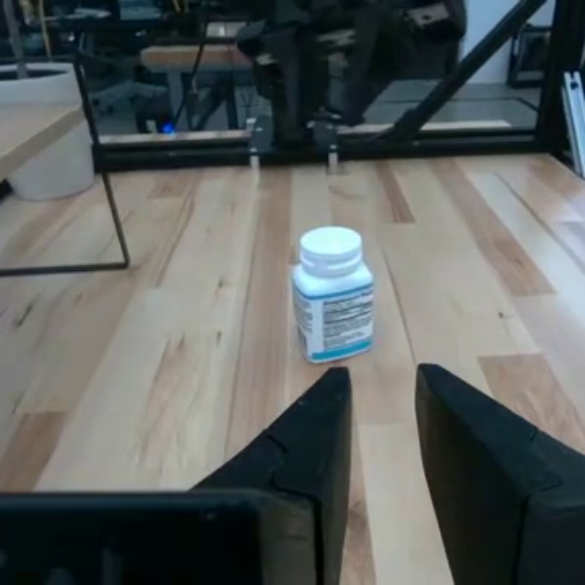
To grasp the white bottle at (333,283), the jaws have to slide left.
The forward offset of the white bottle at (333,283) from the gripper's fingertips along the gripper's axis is 219 mm.
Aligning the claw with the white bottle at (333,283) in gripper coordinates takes 10 mm to the left and 49 mm down.
